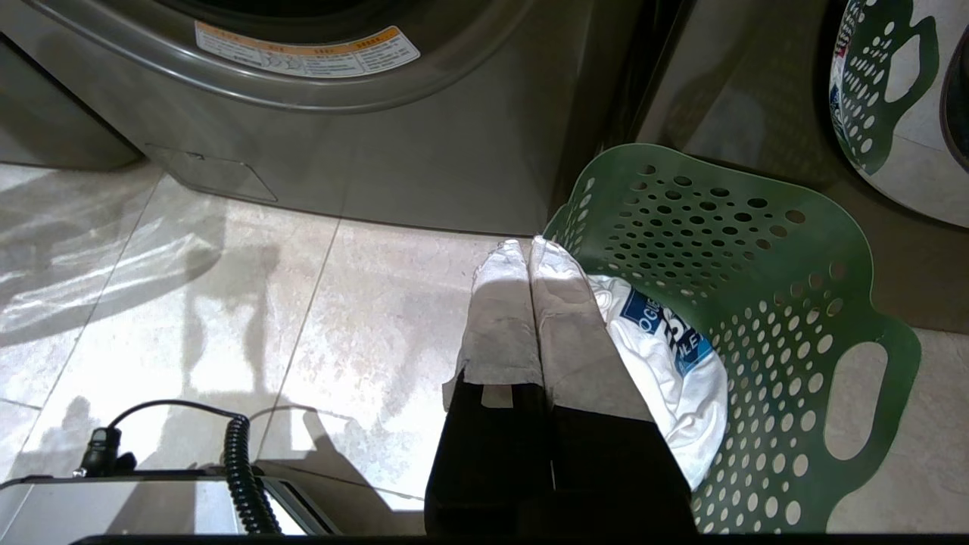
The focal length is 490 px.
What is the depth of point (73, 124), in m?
0.737
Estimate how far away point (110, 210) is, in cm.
83.0
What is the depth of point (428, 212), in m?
0.744
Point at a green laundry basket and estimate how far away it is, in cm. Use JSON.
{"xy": [764, 319], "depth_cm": 58.5}
